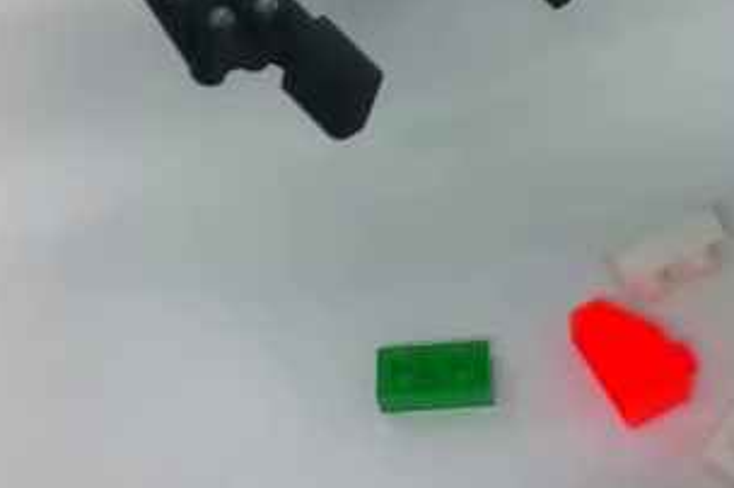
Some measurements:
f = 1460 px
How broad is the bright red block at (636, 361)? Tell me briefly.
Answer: Probably around 2.3 centimetres.
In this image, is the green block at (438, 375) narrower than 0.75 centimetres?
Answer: No
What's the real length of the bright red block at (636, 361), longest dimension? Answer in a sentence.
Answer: It measures roughly 3.5 centimetres.
